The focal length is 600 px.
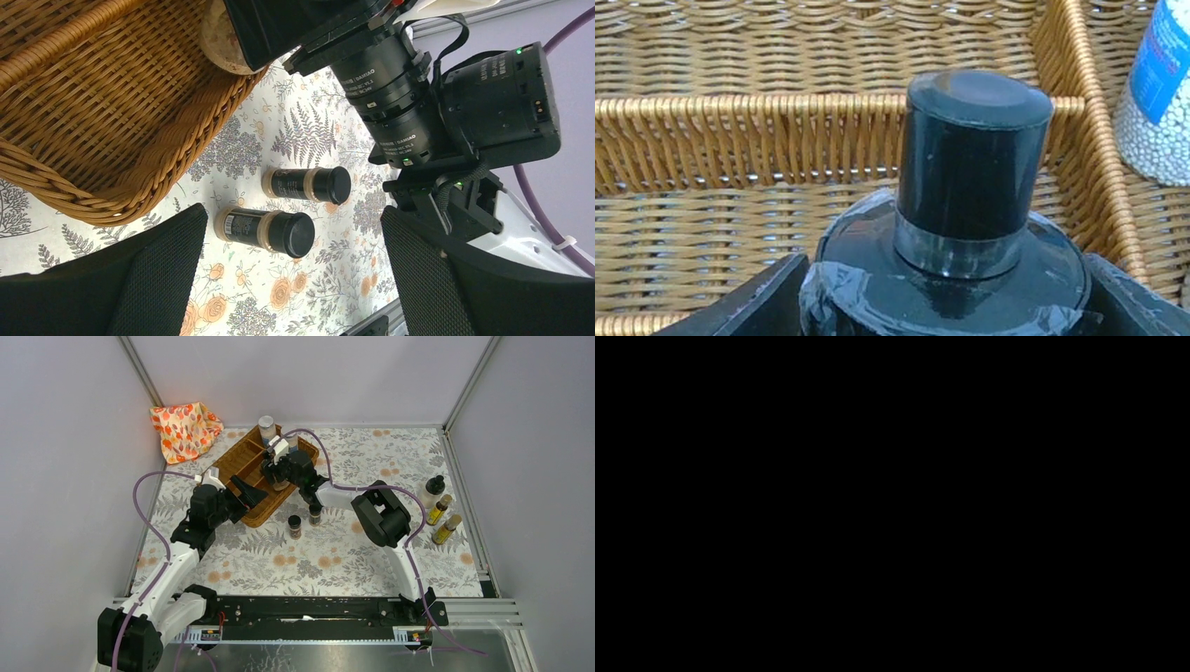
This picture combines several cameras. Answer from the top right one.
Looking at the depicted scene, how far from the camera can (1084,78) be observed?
0.795 feet

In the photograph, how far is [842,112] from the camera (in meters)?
0.237

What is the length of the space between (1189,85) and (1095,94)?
0.116ft

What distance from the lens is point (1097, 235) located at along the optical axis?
0.230 metres

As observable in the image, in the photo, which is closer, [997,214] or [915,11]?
[997,214]

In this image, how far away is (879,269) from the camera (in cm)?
10.6

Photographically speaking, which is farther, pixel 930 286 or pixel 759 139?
pixel 759 139

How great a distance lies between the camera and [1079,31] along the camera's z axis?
0.254 metres

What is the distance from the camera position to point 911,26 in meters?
0.323

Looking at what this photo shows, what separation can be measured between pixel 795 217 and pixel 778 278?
0.152 m

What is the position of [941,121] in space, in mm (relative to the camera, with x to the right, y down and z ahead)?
(7, -7, 90)

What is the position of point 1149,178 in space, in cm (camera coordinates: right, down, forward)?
(12.2, 0.5, 27.4)

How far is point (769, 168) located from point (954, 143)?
0.187 m

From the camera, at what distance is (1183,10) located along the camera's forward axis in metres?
0.208

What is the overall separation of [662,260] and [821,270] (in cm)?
17.4

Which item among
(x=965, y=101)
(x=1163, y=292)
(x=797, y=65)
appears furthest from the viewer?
(x=797, y=65)

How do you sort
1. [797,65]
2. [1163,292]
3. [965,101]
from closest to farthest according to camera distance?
[965,101] < [1163,292] < [797,65]

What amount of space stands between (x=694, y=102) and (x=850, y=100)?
2.32 inches

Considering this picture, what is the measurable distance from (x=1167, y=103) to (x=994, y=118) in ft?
0.581

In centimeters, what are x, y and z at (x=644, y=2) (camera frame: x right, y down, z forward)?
(-12.1, -8.1, 30.7)

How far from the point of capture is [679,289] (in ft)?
0.826

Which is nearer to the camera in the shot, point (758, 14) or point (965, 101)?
point (965, 101)

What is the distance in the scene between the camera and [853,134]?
0.819 ft
